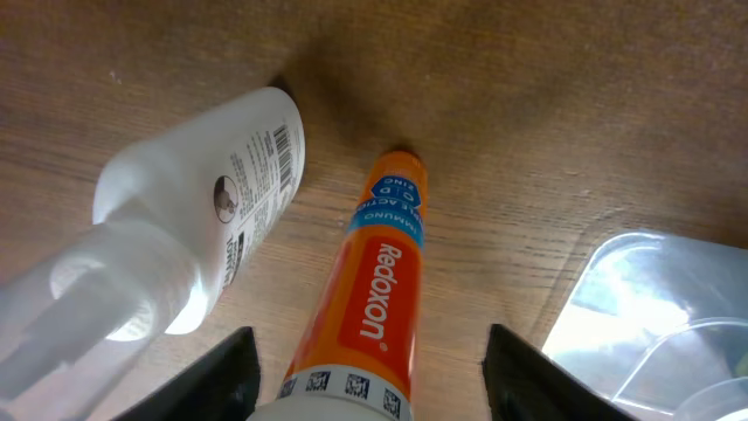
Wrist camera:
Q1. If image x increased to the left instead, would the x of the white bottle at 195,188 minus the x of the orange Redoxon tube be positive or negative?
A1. Positive

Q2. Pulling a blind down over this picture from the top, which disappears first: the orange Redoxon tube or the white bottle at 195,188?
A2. The white bottle

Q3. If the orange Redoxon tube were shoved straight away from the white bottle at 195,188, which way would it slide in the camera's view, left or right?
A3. Right

